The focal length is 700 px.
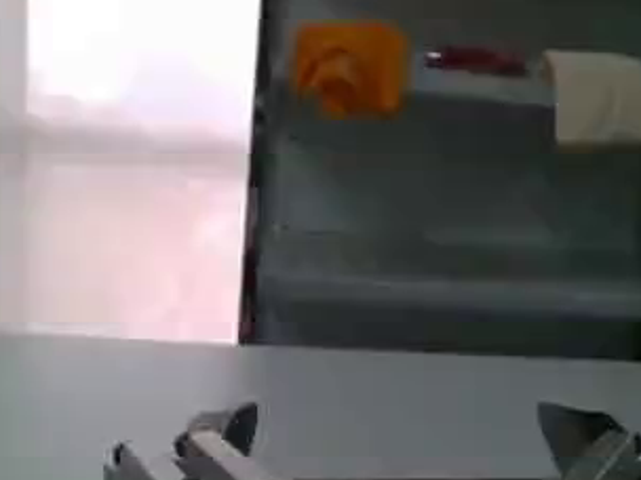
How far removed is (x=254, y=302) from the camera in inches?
42.50

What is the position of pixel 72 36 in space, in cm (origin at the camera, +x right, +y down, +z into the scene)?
(-58.6, -48.3, 168.6)

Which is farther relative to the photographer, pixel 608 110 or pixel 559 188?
pixel 559 188

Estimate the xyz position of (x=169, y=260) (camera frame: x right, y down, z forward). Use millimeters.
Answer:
(-373, 50, 1755)

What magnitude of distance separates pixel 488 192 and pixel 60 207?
1.036m

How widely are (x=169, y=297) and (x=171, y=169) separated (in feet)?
1.061

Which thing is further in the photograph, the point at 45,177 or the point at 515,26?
the point at 45,177

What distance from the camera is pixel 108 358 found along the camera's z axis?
576 mm

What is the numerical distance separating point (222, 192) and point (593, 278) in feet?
2.922

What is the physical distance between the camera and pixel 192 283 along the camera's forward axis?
177.0 centimetres

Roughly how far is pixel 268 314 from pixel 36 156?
27.74 inches

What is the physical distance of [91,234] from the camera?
1.754 meters

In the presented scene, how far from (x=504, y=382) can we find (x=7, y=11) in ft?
5.102

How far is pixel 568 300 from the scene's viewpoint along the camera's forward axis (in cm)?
122.9

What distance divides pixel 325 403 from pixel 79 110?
54.88 inches

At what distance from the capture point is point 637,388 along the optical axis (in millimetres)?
600

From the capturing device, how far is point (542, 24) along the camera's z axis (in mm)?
1553

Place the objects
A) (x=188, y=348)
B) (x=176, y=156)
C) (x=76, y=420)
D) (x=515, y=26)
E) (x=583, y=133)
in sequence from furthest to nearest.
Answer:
(x=176, y=156), (x=515, y=26), (x=583, y=133), (x=188, y=348), (x=76, y=420)

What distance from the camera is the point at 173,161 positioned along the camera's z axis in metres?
1.719

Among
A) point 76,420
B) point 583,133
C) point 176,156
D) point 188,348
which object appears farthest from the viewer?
point 176,156

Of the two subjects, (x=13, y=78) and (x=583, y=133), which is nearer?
(x=583, y=133)

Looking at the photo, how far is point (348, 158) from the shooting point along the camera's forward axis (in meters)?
1.534

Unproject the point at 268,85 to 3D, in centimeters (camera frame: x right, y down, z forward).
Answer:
(-7.5, -23.0, 104.2)
